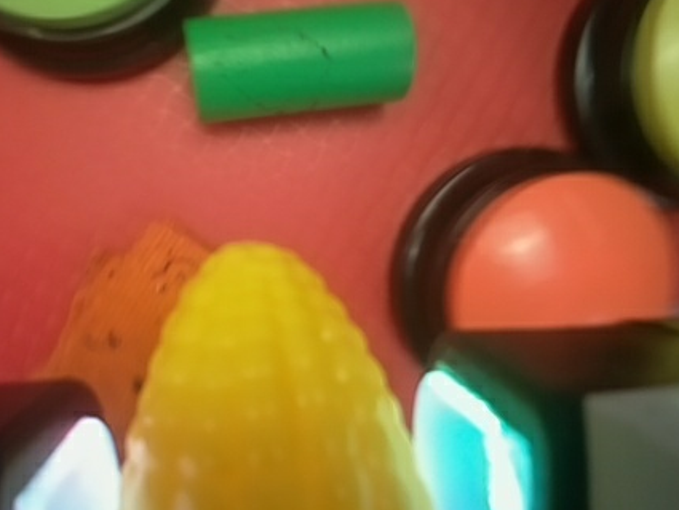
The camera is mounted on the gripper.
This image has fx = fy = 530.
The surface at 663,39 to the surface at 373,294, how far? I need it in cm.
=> Roughly 11 centimetres.
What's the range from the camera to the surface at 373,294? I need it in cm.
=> Roughly 18 centimetres.
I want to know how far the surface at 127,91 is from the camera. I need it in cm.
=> Roughly 15 centimetres.
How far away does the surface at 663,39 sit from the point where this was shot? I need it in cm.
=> Roughly 15 centimetres.
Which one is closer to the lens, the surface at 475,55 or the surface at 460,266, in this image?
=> The surface at 460,266.
